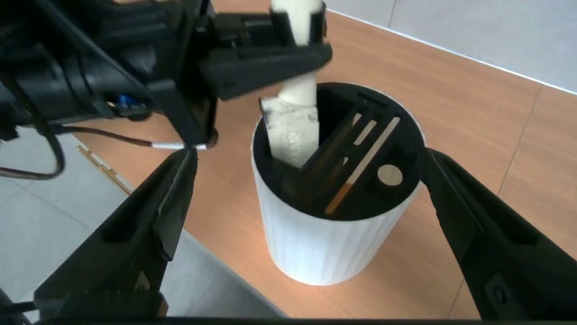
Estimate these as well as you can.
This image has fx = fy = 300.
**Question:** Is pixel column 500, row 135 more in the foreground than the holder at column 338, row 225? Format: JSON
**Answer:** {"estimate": false}

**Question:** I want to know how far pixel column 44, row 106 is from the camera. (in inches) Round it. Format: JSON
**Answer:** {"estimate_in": 7}

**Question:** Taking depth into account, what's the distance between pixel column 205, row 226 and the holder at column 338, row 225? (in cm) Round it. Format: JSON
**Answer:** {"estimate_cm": 27}

